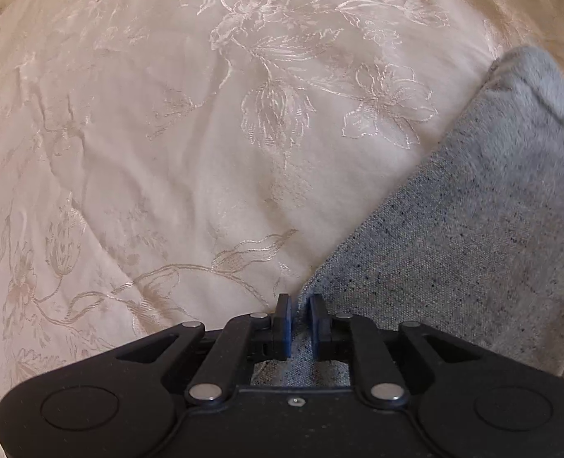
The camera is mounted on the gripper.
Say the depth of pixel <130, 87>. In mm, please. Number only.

234

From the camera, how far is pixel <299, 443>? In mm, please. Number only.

45

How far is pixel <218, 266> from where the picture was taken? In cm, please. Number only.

16.8

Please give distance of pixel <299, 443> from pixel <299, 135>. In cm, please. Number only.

16.8

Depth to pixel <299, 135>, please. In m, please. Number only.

0.183

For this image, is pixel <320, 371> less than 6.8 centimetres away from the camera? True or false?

False.

